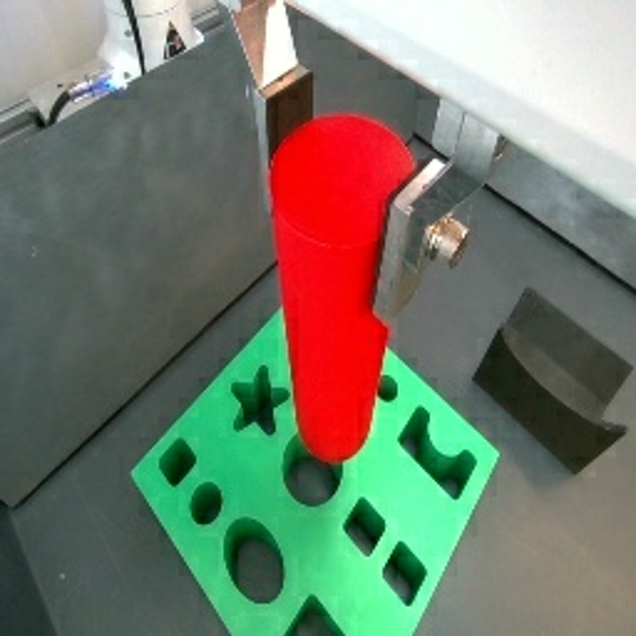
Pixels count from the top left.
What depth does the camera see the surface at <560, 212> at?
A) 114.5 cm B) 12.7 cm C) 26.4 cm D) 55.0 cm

D

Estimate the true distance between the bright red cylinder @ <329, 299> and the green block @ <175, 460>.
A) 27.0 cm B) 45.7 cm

A

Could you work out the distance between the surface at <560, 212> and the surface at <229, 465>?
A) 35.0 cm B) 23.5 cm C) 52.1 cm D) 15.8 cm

C

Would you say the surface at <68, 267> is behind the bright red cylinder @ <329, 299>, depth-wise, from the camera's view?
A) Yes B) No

A

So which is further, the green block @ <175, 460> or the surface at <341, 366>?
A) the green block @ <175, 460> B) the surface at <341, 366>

A

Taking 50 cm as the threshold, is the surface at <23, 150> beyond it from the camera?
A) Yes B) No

B

